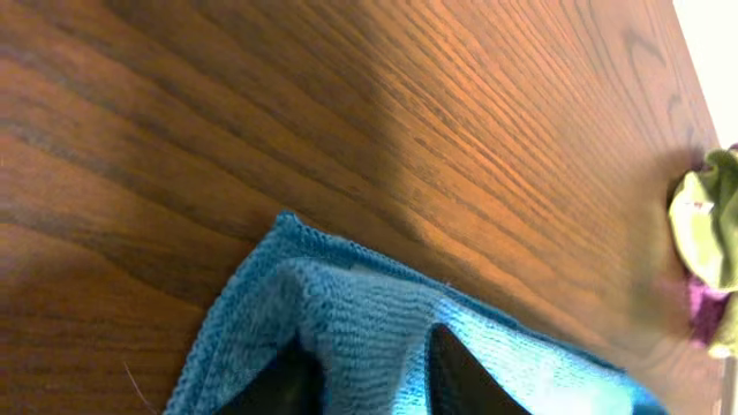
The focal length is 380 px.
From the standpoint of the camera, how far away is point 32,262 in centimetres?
7.5

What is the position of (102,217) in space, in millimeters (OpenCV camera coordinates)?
(-60, 2, 82)

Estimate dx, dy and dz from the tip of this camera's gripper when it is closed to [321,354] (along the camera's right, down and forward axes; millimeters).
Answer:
(-10, -2, -14)

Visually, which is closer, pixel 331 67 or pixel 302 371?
pixel 302 371

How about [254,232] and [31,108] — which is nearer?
[31,108]

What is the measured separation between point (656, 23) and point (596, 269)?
0.242 meters

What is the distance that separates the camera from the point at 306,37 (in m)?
0.112

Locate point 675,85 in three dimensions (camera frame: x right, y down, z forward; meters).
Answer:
(0.320, -0.129, 0.391)

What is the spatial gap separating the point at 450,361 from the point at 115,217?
7.9 centimetres

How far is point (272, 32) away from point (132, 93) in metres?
0.041

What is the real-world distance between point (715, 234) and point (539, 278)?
1.146ft

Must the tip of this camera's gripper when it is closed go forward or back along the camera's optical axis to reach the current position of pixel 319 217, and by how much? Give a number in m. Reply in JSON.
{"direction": "forward", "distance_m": 0.023}

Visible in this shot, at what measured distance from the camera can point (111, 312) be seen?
8.4 centimetres

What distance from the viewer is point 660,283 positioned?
1.294ft

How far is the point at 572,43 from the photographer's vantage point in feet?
0.751

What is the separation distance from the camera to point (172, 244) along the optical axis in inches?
3.60

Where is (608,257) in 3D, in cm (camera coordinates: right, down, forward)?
(18.4, 3.8, 29.0)

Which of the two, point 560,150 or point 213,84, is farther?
point 560,150

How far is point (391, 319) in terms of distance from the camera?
99mm

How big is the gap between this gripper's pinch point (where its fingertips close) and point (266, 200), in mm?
48

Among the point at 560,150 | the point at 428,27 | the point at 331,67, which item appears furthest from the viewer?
the point at 560,150

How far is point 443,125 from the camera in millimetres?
154

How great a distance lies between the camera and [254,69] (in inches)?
4.02

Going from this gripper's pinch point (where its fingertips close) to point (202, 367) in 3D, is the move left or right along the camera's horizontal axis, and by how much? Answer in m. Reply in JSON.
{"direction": "left", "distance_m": 0.042}

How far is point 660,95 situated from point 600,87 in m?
0.155

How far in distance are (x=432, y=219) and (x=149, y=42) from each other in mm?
111

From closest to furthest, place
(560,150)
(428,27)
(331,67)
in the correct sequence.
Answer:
(331,67) → (428,27) → (560,150)
